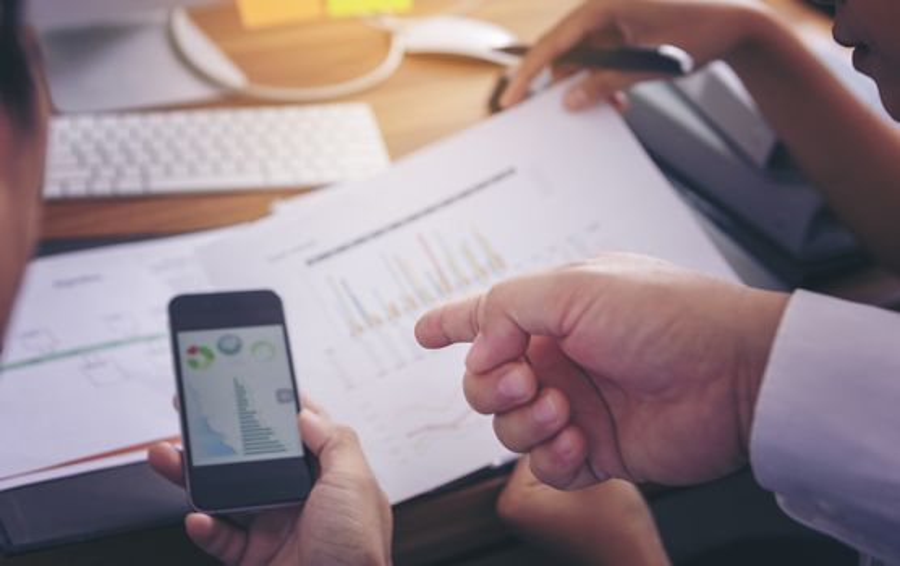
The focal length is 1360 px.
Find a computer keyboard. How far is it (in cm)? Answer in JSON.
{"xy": [209, 149], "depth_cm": 95.5}
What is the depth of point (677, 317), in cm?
75.0
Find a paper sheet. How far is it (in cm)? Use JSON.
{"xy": [444, 259], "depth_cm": 87.0}
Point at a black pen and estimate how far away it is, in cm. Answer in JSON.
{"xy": [624, 59], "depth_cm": 96.0}
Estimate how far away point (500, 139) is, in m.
0.928
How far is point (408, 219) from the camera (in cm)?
88.4
